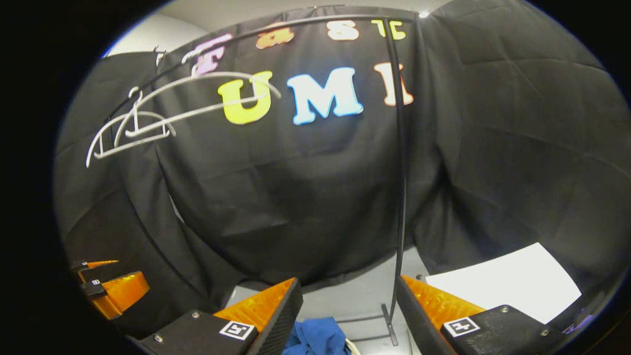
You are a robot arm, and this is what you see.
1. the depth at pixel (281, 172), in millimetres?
911 mm
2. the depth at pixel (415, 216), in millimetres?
1030 mm
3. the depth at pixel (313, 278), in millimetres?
991 mm
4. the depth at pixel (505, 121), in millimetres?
438 mm
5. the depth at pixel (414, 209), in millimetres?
1000 mm
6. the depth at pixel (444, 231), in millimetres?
904 mm
